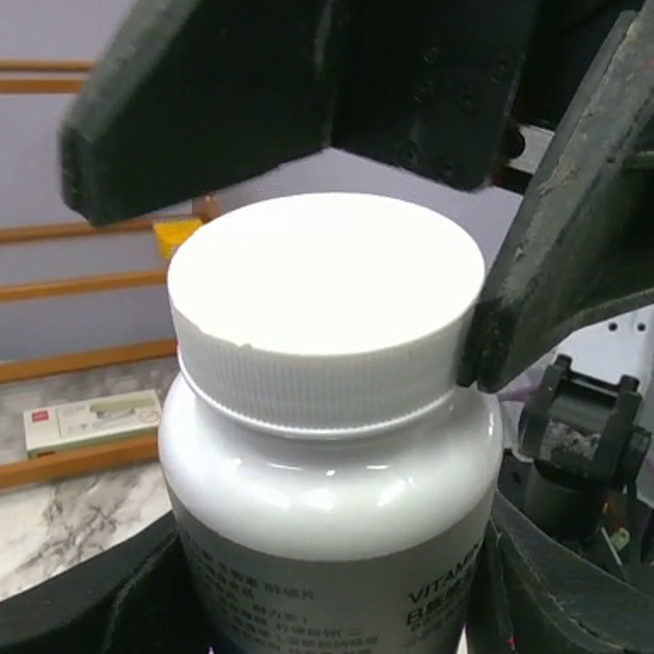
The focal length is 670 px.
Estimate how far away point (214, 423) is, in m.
0.082
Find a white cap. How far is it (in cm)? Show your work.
Location: (321, 304)
Edge pixels: (174, 315), (469, 315)
Size in pixels = 469 - 174 = 295 px
Real size ~ 3.3 cm
Distance = focal length * real size / size in pixels = 670 * 3.3 / 295 = 7.5 cm
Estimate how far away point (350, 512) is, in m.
0.080
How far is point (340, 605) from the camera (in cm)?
8.9
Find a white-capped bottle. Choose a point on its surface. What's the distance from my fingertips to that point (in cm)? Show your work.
Where the fingertips would meet: pixel (342, 499), depth ~ 14.9 cm
White-capped bottle: pixel (328, 459), depth ~ 7.9 cm
Forward = object depth - fingertip depth = 7.9 - 14.9 = -7.0 cm
Right of the fingertips ~ 0.2 cm
Down from the fingertips ~ -1.3 cm
Total distance = sqrt(forward**2 + right**2 + down**2) = sqrt((-7.0)**2 + 0.2**2 + (-1.3)**2) = 7.1 cm
